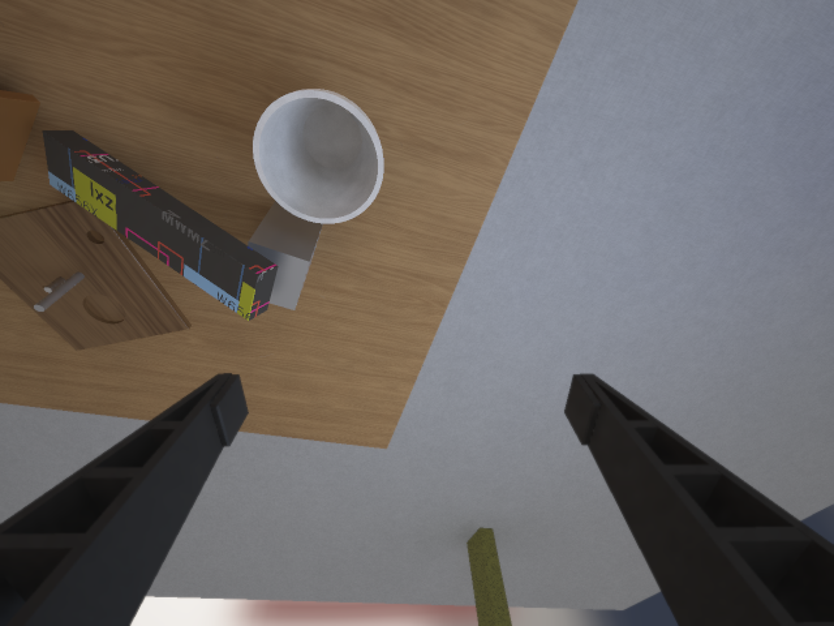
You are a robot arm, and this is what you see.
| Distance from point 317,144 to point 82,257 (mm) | 293 mm |
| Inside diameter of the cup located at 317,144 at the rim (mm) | 90 mm |
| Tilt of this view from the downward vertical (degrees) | 38° |
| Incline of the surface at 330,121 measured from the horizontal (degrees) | 0° |
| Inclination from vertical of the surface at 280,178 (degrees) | 8° |
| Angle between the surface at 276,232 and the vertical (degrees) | 0° |
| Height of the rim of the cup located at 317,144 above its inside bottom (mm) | 79 mm |
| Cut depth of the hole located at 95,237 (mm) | 7 mm |
